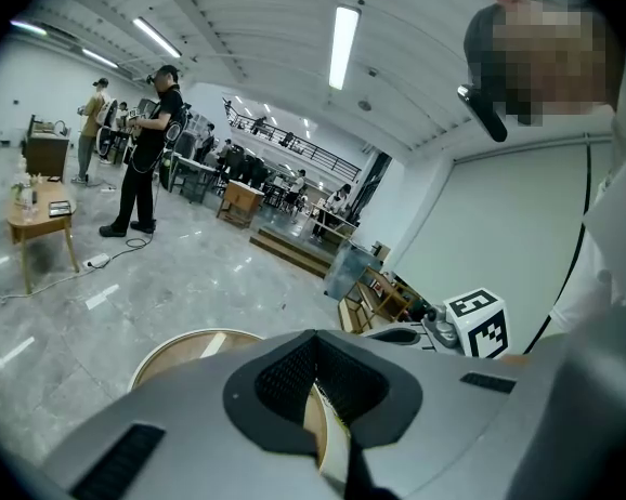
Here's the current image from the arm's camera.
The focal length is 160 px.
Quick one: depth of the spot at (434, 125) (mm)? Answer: Somewhere near 1656 millimetres.
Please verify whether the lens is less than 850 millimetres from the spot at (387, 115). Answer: no
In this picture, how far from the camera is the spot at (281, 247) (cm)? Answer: Maybe 283.0 centimetres.
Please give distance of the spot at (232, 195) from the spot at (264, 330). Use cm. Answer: 243.7 centimetres
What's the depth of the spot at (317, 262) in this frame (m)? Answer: Close to 3.019 metres.
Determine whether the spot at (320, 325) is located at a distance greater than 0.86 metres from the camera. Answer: yes
